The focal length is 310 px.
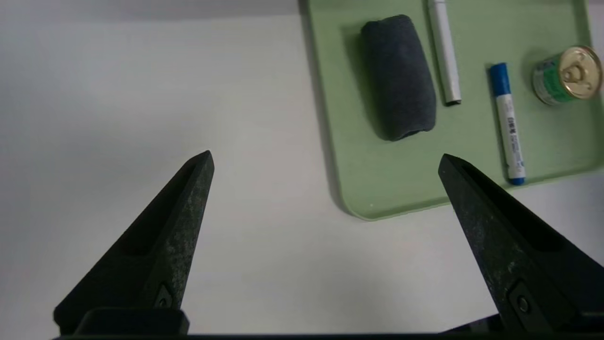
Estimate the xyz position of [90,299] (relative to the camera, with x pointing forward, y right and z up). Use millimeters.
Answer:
(62, -44, -26)

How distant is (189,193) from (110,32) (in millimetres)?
263

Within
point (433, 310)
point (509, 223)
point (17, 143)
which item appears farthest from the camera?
point (433, 310)

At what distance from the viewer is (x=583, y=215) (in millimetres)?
397

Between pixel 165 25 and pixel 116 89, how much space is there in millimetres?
76

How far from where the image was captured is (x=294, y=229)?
0.999ft

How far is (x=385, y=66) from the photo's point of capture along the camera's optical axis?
0.30m

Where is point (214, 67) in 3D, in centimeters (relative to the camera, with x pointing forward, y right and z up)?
(29.4, -8.4, 10.1)

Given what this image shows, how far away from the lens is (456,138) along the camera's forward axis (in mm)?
355

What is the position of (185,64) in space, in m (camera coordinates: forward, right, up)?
(0.288, -0.110, 0.102)

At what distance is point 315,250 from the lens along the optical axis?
1.012 ft

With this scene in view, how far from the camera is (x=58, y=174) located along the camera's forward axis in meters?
0.26

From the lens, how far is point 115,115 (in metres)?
0.27

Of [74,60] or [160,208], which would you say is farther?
[74,60]

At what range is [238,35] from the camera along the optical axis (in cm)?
30.2

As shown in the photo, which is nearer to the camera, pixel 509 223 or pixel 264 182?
pixel 509 223

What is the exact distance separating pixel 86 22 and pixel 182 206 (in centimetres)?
28.0

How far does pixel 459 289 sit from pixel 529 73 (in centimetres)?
28.8

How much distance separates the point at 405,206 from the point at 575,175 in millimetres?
257

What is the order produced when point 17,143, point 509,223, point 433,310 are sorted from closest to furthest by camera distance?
1. point 509,223
2. point 17,143
3. point 433,310

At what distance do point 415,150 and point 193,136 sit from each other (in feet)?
0.78

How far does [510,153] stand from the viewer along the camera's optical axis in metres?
0.36
